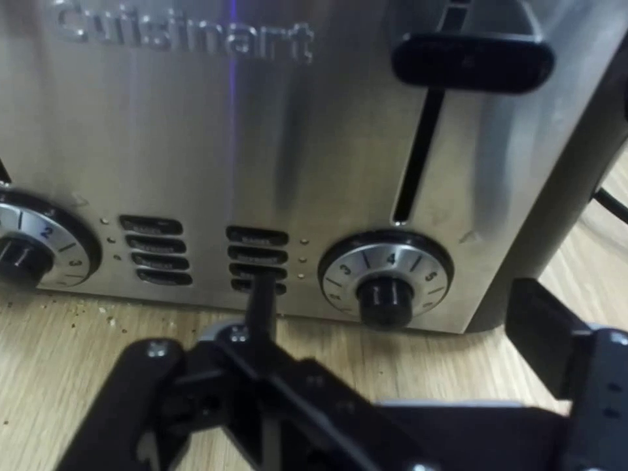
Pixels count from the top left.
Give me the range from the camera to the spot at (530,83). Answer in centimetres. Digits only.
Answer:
9.8
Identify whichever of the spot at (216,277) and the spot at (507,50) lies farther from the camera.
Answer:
spot at (216,277)
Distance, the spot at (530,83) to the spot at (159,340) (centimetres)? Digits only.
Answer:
9.8
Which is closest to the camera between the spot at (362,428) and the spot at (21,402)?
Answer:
spot at (362,428)
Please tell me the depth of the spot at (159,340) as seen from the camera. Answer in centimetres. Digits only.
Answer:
11.0
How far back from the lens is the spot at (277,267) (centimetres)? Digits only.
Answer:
18.9
